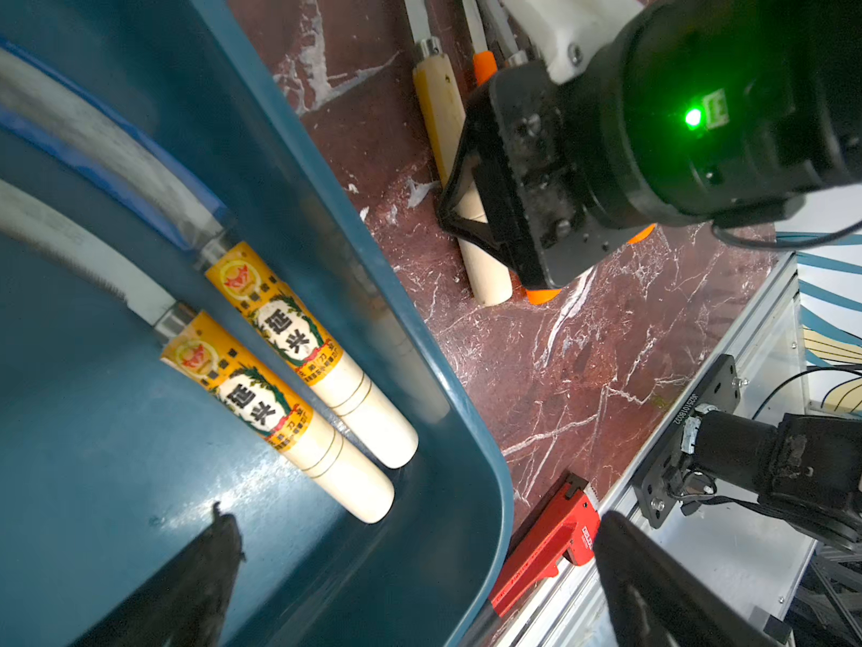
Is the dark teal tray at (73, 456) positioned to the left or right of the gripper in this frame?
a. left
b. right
a
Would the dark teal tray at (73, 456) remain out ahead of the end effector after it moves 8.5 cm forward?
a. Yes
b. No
b
